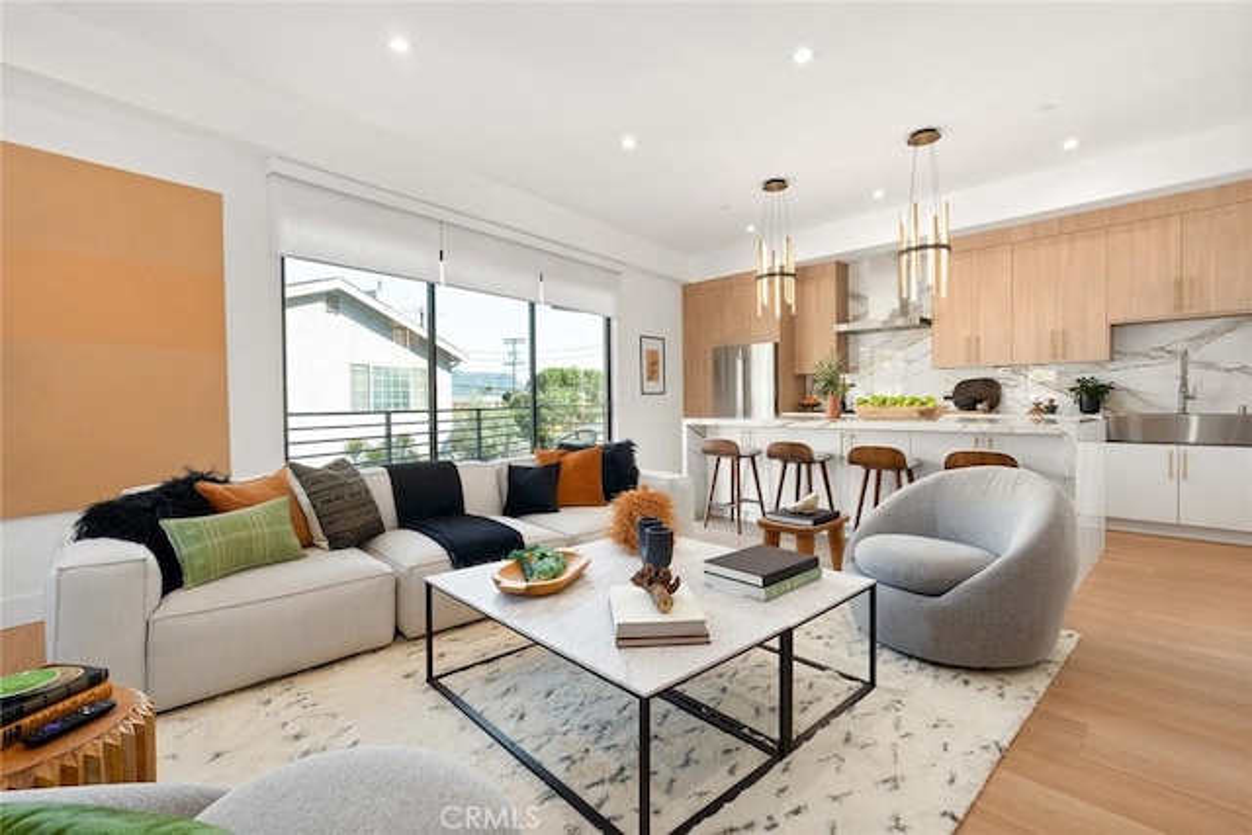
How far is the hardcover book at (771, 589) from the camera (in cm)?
191.6
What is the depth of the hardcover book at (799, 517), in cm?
304.5
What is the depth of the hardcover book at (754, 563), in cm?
197.1
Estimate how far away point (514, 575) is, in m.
2.03
